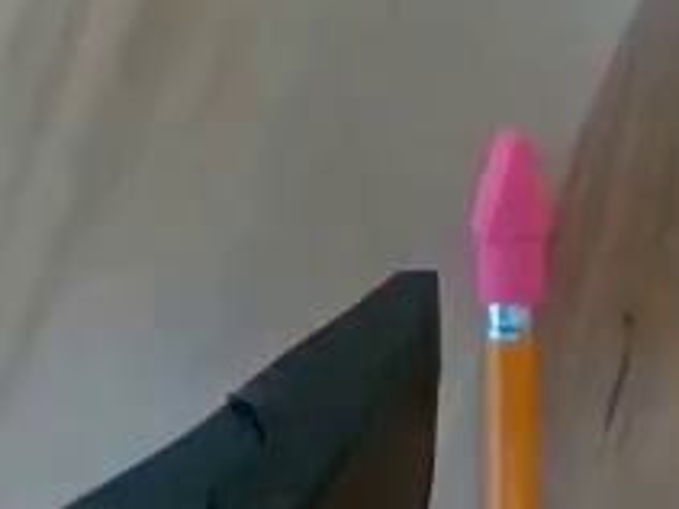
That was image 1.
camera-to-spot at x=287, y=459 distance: 69 mm
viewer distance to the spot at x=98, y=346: 171 mm
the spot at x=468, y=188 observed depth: 157 mm
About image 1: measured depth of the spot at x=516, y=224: 153 mm
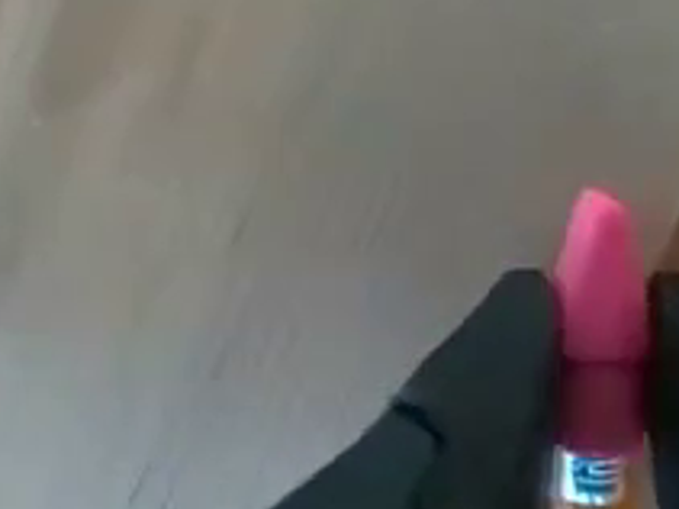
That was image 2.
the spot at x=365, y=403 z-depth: 105 mm
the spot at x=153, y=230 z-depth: 107 mm
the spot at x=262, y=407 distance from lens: 108 mm
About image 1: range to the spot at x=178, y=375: 169 mm
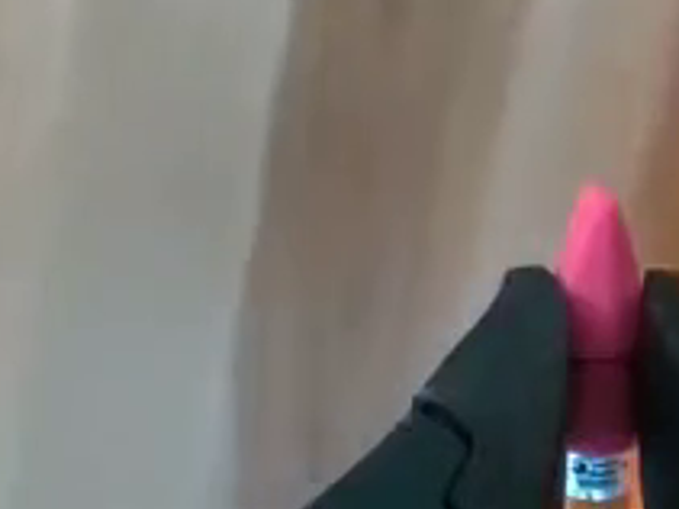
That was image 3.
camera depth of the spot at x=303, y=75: 196 mm
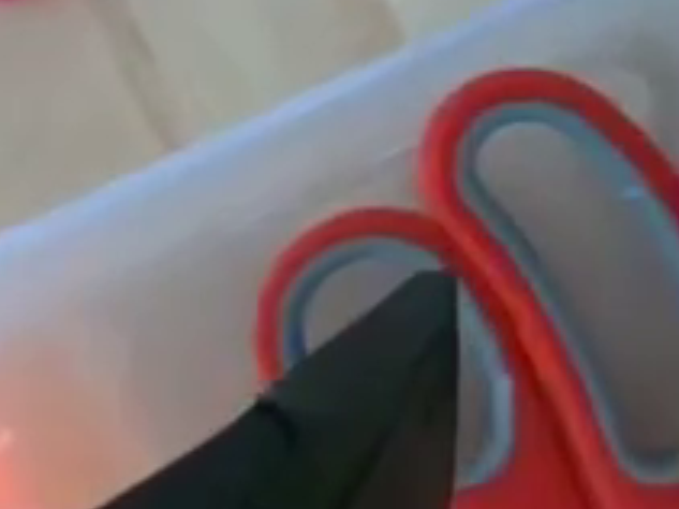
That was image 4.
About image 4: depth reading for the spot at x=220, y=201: 169 mm
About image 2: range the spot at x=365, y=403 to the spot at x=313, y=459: 8 mm
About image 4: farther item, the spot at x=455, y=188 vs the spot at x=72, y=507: the spot at x=72, y=507
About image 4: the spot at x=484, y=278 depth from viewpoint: 152 mm
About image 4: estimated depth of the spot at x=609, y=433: 148 mm
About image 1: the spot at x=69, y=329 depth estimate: 171 mm
